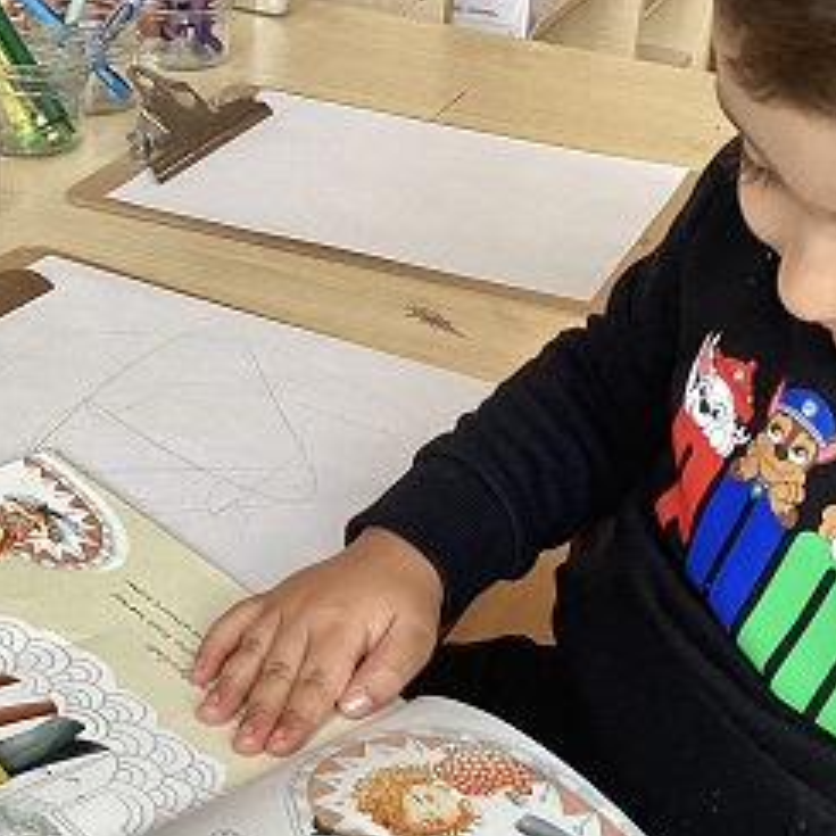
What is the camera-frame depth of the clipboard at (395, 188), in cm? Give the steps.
Opposite edges: (141, 167), (632, 258)
Actual span across the view ≈ 26.2 cm
Span in the image = √((632 − 141)² + (258 − 167)²) = 499 px
Focal length ≈ 1900 px
Depth = focal length × actual span ÷ span in the image = 1900 × 26.2 ÷ 499 = 99.8 cm
